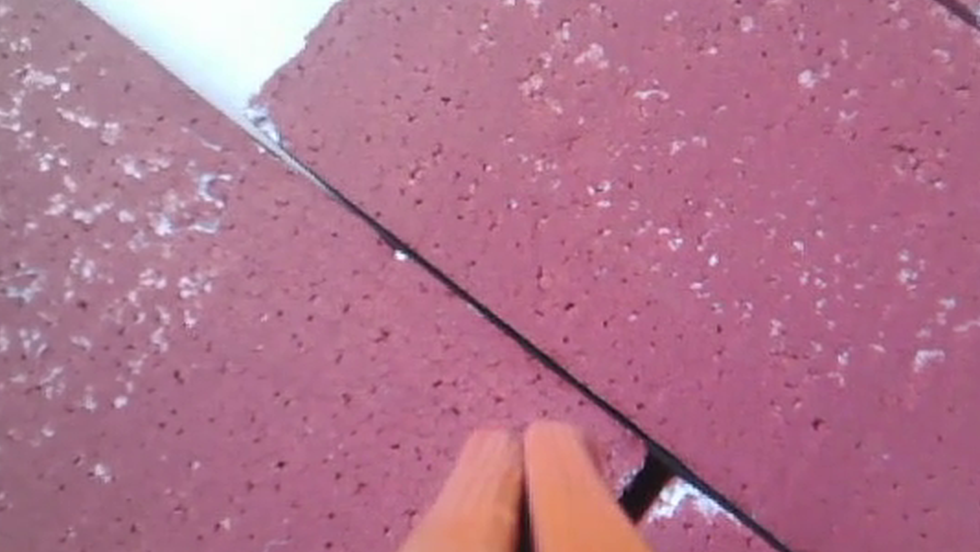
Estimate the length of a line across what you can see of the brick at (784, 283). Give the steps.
Real size ≈ 11.7 cm
Edge pixels: (662, 442), (978, 33)
Size in pixels = sqrt((978 - 662)^2 + (442 - 33)^2) = 517 px
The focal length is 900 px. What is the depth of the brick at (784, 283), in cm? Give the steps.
Depth = focal length * real size / size in pixels = 900 * 11.7 / 517 = 20.4 cm
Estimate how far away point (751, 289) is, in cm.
20.0
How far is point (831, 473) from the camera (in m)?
0.193
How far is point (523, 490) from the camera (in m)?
0.096
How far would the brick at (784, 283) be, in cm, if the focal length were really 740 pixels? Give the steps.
Depth = focal length * real size / size in pixels = 740 * 11.7 / 517 = 16.7 cm
